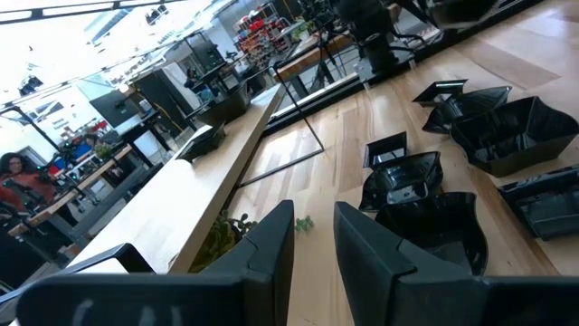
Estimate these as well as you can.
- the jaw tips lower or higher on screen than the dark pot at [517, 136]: lower
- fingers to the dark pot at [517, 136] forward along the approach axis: 22 centimetres
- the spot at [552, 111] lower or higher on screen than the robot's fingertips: higher
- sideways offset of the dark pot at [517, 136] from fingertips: right 25 centimetres
